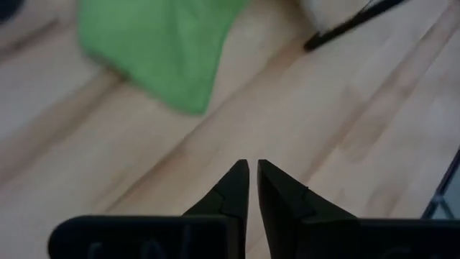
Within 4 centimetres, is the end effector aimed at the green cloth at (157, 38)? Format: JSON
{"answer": false}

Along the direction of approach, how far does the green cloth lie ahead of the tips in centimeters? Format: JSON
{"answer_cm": 14.1}

